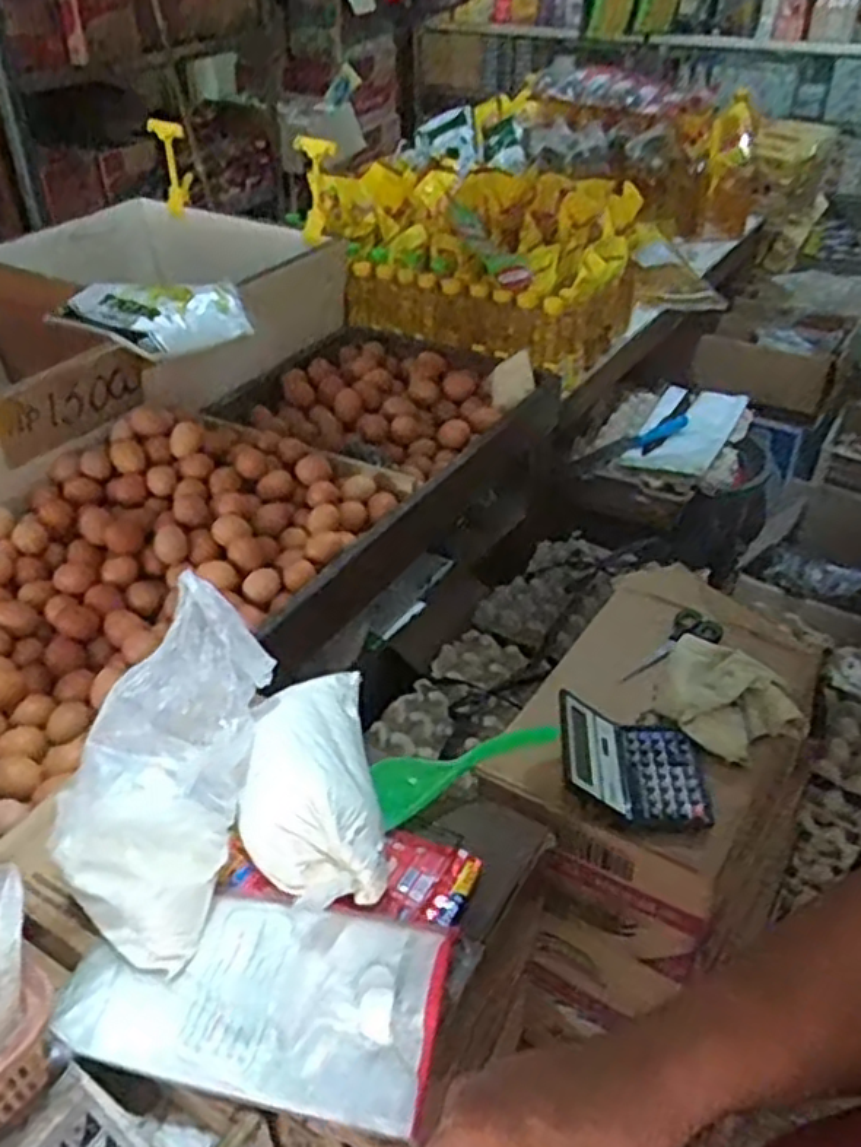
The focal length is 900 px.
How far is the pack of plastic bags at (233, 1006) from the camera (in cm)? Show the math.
Opposite edges: (79, 962), (433, 1047)
Physical span: about 24.6 cm
Span in pixels = sqrt((433 - 79)^2 + (1047 - 962)^2) = 364 px
Distance = focal length * physical span / span in pixels = 900 * 24.6 / 364 = 60.8 cm
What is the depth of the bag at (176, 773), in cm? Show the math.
Opposite edges: (223, 595), (105, 940)
Physical span: about 26.7 cm
Span in pixels = sqrt((223 - 105)^2 + (940 - 595)^2) = 365 px
Distance = focal length * physical span / span in pixels = 900 * 26.7 / 365 = 65.8 cm
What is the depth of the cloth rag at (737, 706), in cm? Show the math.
Opposite edges: (679, 639), (796, 732)
Physical span: about 16.8 cm
Span in pixels = sqrt((796 - 679)^2 + (732 - 639)^2) = 149 px
Distance = focal length * physical span / span in pixels = 900 * 16.8 / 149 = 101.5 cm
